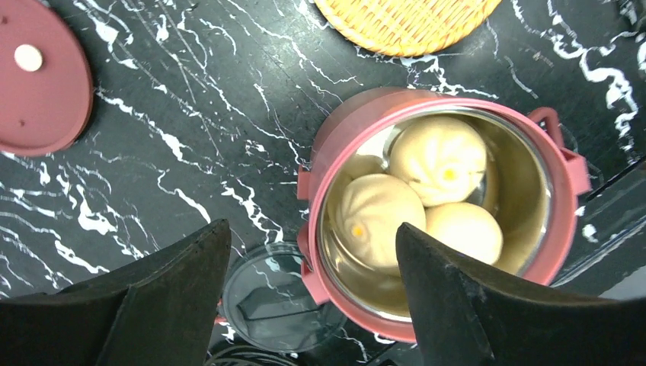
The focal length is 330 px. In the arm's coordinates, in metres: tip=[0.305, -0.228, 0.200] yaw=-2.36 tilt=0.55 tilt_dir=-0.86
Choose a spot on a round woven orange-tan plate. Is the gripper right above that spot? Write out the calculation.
Round woven orange-tan plate: pixel (395, 27)
Where the gripper would land: (310, 206)
Gap right in the picture: about 0.075 m
Gap up in the picture: about 0.103 m
Picture right, in the arm's axes = (cos(yaw), sin(yaw)) = (cos(-2.36), sin(-2.36)) = (-0.710, -0.704)
Picture up, in the arm's axes = (-sin(yaw), cos(yaw)) = (0.704, -0.710)
Move = gap right * picture right + gap up * picture up = 0.075 * (-0.710, -0.704) + 0.103 * (0.704, -0.710) = (0.019, -0.126) m
Goal = tip + move = (0.305, -0.228) + (0.019, -0.126) = (0.324, -0.354) m
Length of the move = sqrt(0.019^2 + (-0.126)^2) = 0.127 m
Lined up (within 0.02 m)? 0.127 >= 0.02, so no
